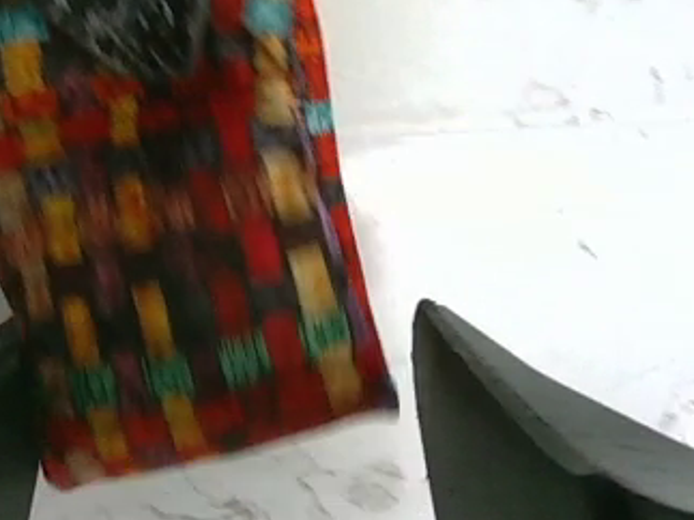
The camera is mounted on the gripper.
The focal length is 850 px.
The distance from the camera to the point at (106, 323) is 12.3 cm.
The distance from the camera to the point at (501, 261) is 17.7 cm.
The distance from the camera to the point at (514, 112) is 16.6 cm.
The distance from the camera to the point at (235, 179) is 12.3 cm.
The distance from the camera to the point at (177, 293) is 12.3 cm.
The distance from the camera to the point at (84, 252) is 12.2 cm.
